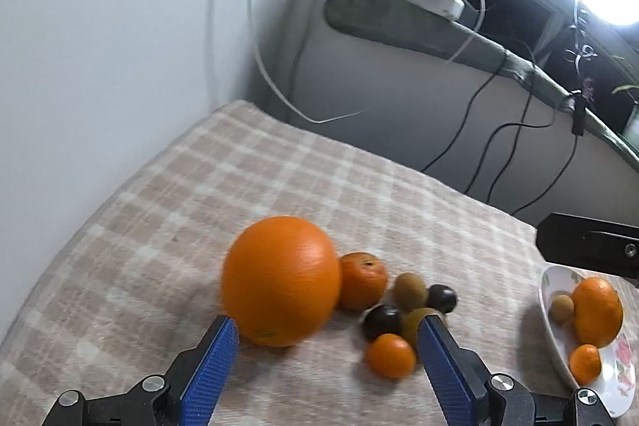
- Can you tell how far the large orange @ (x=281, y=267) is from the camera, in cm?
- 14.2 cm
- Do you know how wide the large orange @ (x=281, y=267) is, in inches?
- 2.4 in
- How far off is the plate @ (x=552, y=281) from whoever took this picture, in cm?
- 25.9 cm
